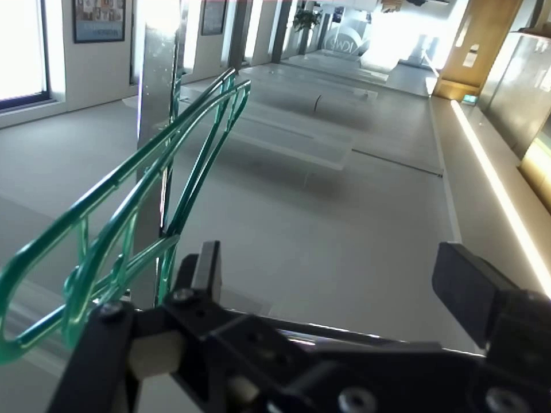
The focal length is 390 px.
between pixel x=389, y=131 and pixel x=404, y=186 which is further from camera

Pixel x=389, y=131

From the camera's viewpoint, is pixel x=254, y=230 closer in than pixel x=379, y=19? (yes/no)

Yes

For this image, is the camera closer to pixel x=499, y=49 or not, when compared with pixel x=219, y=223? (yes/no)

No

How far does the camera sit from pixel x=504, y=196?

Approximately 4.62 metres

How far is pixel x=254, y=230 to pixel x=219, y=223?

Approximately 0.27 metres

